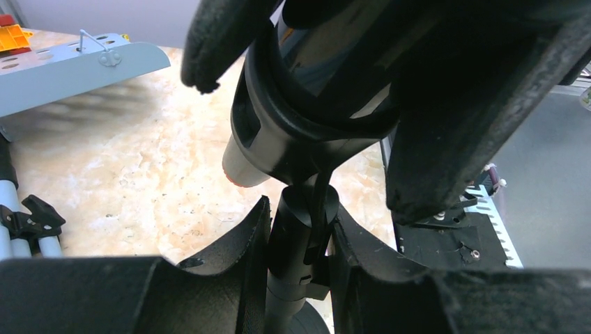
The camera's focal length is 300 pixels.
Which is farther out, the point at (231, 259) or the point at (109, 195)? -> The point at (109, 195).
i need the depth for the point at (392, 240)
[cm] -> Around 32.6 cm.
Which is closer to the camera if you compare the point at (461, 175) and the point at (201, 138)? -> The point at (461, 175).
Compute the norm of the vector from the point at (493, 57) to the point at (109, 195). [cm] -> Around 37.0 cm.
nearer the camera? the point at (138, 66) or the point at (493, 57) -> The point at (493, 57).
